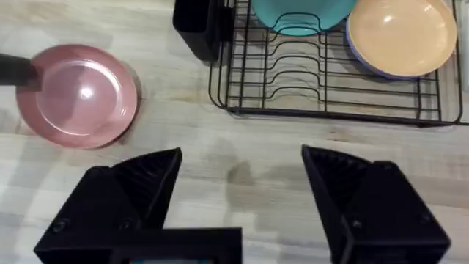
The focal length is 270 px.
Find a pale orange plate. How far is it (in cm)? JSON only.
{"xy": [403, 32], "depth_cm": 47.2}
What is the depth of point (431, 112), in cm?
47.2
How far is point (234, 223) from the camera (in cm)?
45.0
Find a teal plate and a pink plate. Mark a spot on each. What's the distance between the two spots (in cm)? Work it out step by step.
Teal plate: pixel (297, 17), depth ~ 49.2 cm
Pink plate: pixel (77, 105), depth ~ 49.3 cm
Offset in the image plane ~ 43.5 cm
Depth offset = 49.3 - 49.2 = 0.1 cm
Total distance = sqrt(offset in the image plane**2 + depth offset**2) = sqrt(43.5**2 + 0.1**2) = 43.5 cm
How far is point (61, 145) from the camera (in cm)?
46.9
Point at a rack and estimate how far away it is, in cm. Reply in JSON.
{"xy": [282, 75], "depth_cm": 49.8}
